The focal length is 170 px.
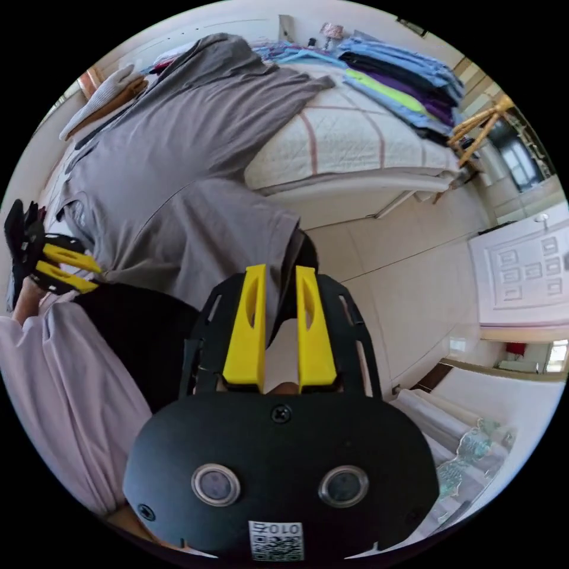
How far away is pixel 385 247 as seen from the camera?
3.072 ft

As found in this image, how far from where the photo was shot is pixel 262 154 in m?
0.258

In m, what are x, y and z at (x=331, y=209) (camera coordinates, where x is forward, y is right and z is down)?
(0.682, 0.209, -0.361)

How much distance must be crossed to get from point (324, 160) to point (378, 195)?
505mm

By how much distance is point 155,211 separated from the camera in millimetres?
207

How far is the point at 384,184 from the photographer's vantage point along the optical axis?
396mm

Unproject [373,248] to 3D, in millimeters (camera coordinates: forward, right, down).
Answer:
(925, 543, -254)

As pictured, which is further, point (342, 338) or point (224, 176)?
point (224, 176)

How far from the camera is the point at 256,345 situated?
7.0cm

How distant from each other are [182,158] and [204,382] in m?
0.341

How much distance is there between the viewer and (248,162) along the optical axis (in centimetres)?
24.9

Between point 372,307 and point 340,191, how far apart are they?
28.02 inches

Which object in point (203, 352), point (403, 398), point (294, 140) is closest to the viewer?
point (203, 352)

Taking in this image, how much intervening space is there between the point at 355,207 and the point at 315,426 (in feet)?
2.905

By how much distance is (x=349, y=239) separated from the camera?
91.5cm

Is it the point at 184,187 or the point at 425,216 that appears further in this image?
the point at 425,216

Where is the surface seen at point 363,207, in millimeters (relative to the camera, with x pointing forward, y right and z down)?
(743, 406, -426)

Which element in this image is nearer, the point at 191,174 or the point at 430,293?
the point at 191,174

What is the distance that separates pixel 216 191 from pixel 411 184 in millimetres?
617

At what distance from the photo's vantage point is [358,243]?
3.013ft

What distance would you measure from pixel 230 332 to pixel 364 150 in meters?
0.467

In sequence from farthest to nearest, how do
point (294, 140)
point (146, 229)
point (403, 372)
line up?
point (403, 372) > point (294, 140) > point (146, 229)

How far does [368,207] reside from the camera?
29.87 inches
